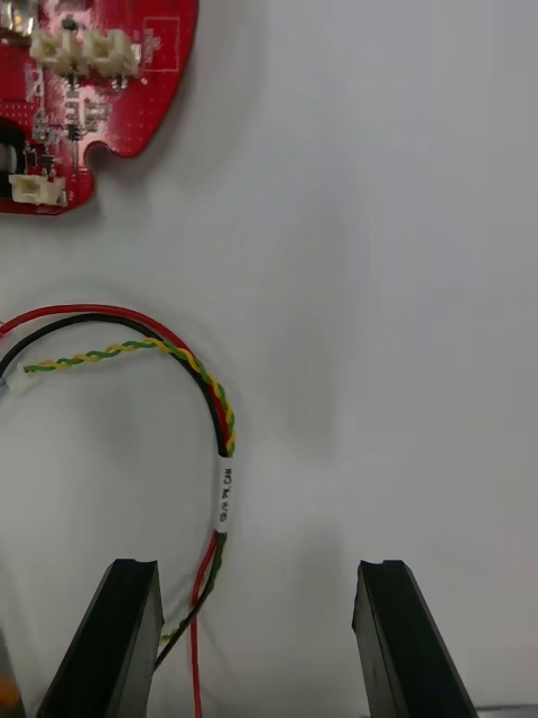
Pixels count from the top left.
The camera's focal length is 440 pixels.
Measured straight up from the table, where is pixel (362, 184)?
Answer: Measured up from the table, pixel (362, 184) is at 0 mm.
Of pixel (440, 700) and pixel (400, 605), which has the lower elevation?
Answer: Of pixel (440, 700) and pixel (400, 605), pixel (400, 605) is lower.
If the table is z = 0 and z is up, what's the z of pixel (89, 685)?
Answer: Pixel (89, 685) is 58 mm above the table.
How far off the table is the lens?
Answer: The camera is 116 mm above the table.
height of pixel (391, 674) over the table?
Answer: Relative to the table, the height of pixel (391, 674) is 57 mm.
